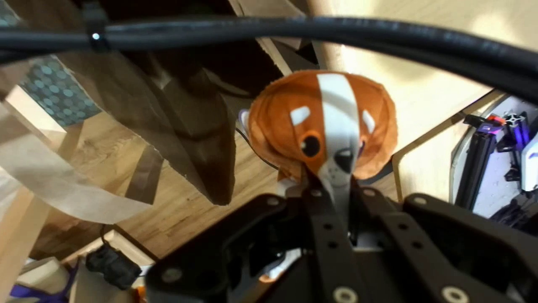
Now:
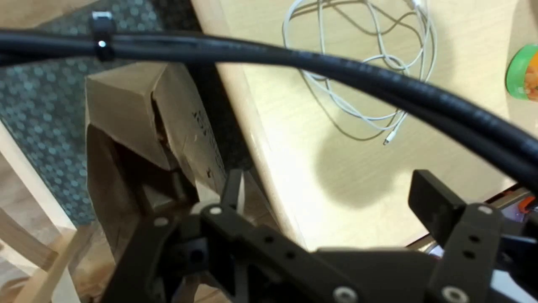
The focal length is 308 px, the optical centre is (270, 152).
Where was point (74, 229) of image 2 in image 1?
[63, 131]
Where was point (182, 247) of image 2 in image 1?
on the gripper
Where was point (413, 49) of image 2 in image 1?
out of view
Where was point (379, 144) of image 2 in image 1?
out of view
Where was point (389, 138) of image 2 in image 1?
out of view
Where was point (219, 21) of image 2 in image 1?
out of view
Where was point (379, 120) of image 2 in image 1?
out of view
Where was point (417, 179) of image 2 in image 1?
on the gripper
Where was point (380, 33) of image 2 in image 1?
out of view
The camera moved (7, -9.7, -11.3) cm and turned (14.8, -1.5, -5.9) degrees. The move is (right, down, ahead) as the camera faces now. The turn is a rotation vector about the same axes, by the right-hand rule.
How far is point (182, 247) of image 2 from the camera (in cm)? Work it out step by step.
In image 1: it moves with the camera, so can't triangulate
Estimated depth ≈ 11.0 cm
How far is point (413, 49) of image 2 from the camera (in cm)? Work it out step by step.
In image 1: out of view, so can't triangulate
Estimated depth ≈ 42.5 cm
